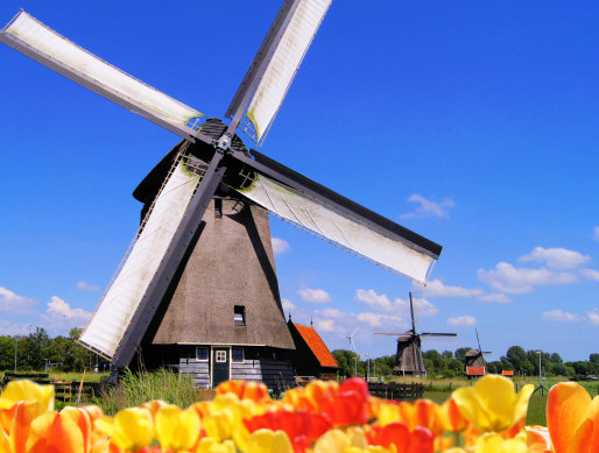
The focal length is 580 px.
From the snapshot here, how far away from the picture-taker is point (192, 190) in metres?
15.5

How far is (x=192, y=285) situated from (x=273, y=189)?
354cm

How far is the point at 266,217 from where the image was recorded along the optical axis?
18.2 meters

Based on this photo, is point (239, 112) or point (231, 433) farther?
point (239, 112)

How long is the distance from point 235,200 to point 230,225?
0.74 metres

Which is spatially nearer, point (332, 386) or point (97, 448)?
point (97, 448)

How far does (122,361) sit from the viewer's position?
45.2 feet

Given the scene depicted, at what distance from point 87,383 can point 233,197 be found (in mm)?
6955

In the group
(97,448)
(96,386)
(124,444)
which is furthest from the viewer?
(96,386)

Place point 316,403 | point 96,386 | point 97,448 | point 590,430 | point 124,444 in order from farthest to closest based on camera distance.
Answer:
point 96,386
point 316,403
point 124,444
point 97,448
point 590,430

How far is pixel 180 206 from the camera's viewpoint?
15303 mm

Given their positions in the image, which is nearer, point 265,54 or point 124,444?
point 124,444

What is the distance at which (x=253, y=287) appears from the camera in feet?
55.9

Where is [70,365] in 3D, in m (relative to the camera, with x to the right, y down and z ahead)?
(-21.67, 13.12, 55.47)

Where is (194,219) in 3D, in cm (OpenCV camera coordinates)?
(-272, -18, 1508)

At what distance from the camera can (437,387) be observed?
28.6 meters

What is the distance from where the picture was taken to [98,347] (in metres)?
14.0

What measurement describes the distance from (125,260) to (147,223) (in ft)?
3.89

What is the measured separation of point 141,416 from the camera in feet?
3.95

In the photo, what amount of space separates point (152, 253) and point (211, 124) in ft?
13.3

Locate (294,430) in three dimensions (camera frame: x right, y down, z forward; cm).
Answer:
(-1, 45, 128)

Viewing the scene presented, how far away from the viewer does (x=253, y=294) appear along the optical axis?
17.0 m

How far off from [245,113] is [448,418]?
1573cm
